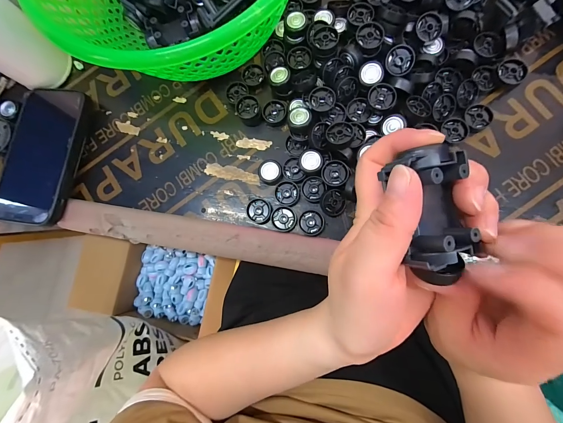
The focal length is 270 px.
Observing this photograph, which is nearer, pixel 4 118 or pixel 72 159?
pixel 72 159

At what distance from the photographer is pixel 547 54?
261 millimetres

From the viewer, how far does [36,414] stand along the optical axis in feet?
1.220

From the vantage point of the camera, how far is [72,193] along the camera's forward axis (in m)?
0.288

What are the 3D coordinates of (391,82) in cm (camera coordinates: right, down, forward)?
(10.0, -11.7, 24.5)

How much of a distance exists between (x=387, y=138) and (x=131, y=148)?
10.58 inches

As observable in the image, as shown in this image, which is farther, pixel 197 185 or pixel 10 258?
pixel 10 258

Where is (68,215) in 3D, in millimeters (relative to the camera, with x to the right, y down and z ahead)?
(-222, 4, 281)

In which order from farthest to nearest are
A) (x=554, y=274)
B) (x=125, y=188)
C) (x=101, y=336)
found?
(x=101, y=336) → (x=125, y=188) → (x=554, y=274)

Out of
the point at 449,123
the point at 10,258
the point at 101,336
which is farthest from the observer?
the point at 10,258

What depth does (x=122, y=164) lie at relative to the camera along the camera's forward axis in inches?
11.56

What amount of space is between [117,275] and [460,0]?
3.204 feet

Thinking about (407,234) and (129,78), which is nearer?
(407,234)

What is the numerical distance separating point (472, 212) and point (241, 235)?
186mm

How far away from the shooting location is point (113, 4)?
11.79 inches

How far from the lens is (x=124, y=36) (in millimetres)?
298

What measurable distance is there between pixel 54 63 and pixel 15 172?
5.09 inches

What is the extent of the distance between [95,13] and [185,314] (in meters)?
0.817

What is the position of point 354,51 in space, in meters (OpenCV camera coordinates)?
(0.068, -0.148, 0.250)

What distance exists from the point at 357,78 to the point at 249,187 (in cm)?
14.6

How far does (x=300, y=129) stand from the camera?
25.5cm

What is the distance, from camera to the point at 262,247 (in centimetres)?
25.5

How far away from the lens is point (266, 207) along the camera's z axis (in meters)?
0.265
